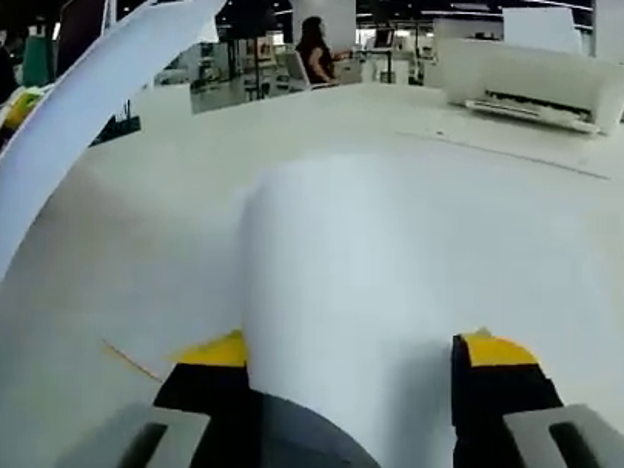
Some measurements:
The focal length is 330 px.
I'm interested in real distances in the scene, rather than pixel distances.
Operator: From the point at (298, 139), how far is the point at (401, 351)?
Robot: 33.0 centimeters
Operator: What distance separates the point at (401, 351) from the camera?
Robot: 11.7 centimeters
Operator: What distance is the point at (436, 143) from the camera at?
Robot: 35.4 centimeters
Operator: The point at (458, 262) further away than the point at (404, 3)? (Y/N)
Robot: N
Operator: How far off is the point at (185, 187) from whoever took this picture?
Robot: 28.5 centimeters
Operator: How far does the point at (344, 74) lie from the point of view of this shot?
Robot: 321.2 centimeters
